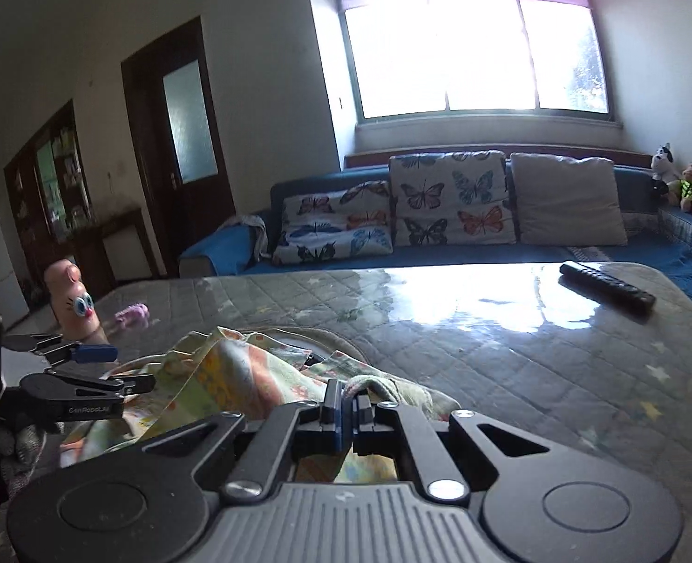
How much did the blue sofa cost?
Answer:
Can't tell from the photo
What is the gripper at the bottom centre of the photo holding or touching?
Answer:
A patterned cloth
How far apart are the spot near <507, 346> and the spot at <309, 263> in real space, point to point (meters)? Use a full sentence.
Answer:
The real-world distance between the spot near <507, 346> and the spot at <309, 263> is approximately 1.37 m.
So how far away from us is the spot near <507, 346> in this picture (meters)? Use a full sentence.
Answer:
Along the camera's viewing axis, the spot near <507, 346> is 0.33 m out.
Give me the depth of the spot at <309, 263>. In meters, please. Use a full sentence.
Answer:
From the viewpoint of this photo, the spot at <309, 263> is 1.65 m away.
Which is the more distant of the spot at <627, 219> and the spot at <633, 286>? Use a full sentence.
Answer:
Looking at the spot at <627, 219> and the spot at <633, 286>, the one further back is the spot at <627, 219>.
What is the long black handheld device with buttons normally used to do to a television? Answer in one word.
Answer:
Control
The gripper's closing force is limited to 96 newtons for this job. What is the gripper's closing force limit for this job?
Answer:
The closing force limit is 96 newtons.
